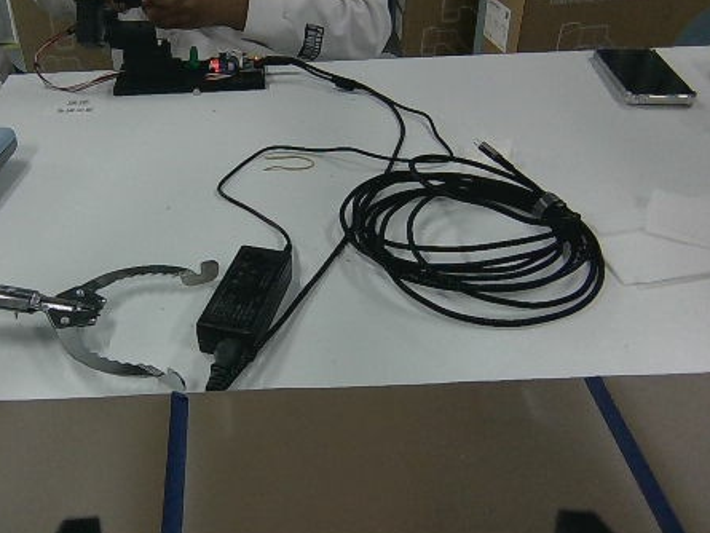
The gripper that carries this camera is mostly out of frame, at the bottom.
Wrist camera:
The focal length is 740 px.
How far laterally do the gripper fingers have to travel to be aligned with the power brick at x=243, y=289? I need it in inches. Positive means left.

1.3

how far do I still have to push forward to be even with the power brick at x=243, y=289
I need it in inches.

16.5

